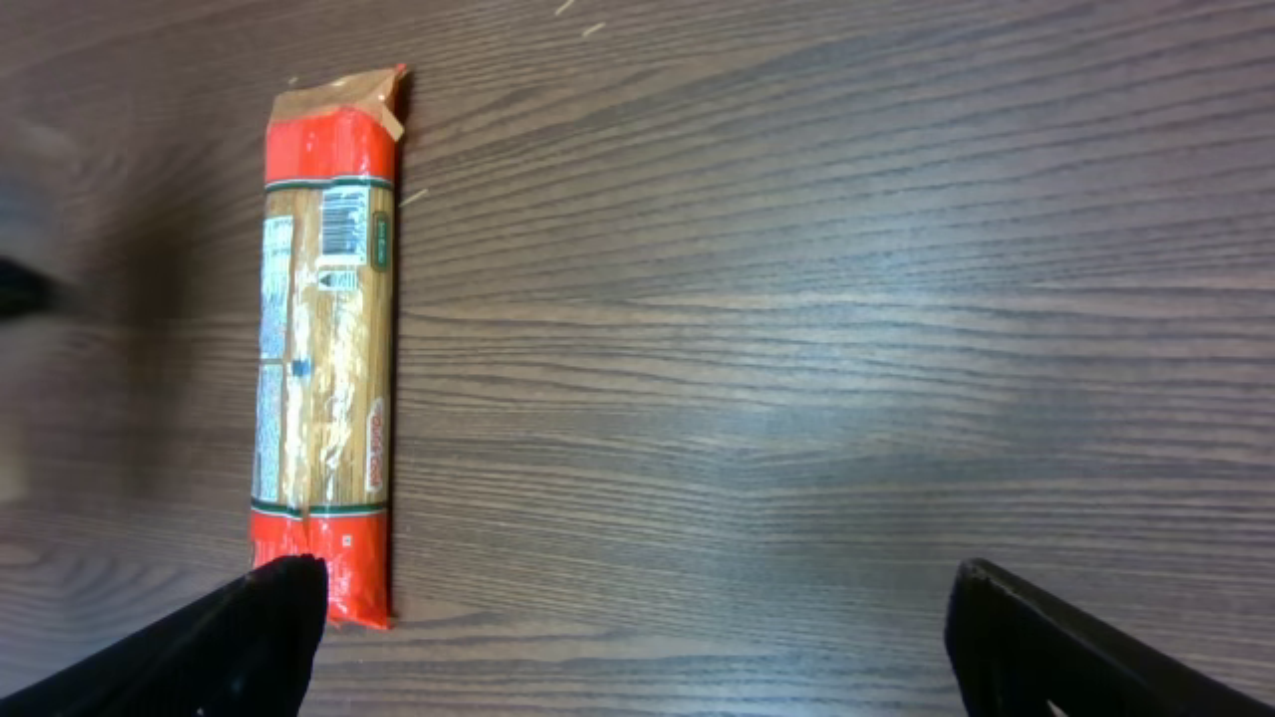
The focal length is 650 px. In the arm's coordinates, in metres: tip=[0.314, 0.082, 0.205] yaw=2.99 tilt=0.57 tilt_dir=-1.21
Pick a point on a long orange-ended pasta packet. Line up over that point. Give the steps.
Long orange-ended pasta packet: pixel (321, 471)
Spot straight below the gripper: (773, 460)
Offset right in the picture ≈ -0.237 m
Offset up in the picture ≈ -0.013 m
Picture right, in the arm's axes = (cos(yaw), sin(yaw)) = (cos(2.99), sin(2.99)) = (-0.989, 0.151)
Picture up, in the arm's axes = (-sin(yaw), cos(yaw)) = (-0.151, -0.989)
Move = offset right × picture right + offset up × picture up = -0.237 × (-0.989, 0.151) + (-0.013) × (-0.151, -0.989) = (0.236, -0.023) m
Target = tip + move = (0.314, 0.082) + (0.236, -0.023) = (0.550, 0.059) m
Distance to move = √(0.236² + (-0.023)²) = 0.237 m
Lined up to begin with (within 0.02 m)? 0.237 ≥ 0.02, so no
